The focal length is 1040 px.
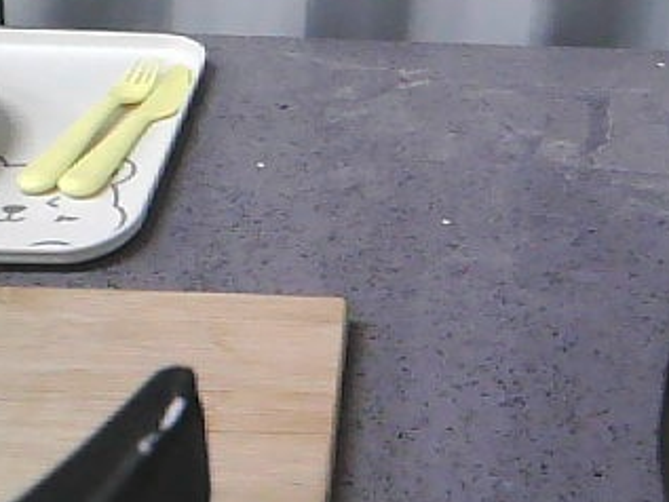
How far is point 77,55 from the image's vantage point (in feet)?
2.336

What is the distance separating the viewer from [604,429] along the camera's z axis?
0.419 meters

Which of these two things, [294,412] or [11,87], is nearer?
[294,412]

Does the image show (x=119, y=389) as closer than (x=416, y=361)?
Yes

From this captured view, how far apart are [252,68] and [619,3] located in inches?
10.78

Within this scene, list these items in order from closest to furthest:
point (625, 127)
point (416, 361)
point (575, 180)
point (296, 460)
point (296, 460), point (416, 361), point (575, 180), point (625, 127)

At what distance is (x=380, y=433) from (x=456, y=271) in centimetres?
11.8

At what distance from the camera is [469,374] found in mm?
447

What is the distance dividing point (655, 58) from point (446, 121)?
0.625 feet

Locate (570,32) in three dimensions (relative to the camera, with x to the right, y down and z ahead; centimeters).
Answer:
(17.6, -16.3, 75.6)

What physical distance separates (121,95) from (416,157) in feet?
0.618

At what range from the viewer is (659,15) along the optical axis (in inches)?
29.12

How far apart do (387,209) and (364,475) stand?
0.624ft

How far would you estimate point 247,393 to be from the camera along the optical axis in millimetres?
415

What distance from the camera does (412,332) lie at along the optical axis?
0.470m

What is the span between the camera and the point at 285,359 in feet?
1.413

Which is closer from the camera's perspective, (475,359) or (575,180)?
(475,359)

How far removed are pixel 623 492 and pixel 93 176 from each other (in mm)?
323

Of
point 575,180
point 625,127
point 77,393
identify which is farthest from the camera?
point 625,127

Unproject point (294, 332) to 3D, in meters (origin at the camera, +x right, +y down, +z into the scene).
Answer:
(-0.016, 0.034, 0.444)

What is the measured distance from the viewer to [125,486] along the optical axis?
0.090 m

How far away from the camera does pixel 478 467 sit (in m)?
0.403

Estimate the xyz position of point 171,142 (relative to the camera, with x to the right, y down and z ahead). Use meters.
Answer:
(-0.092, -0.062, 0.596)
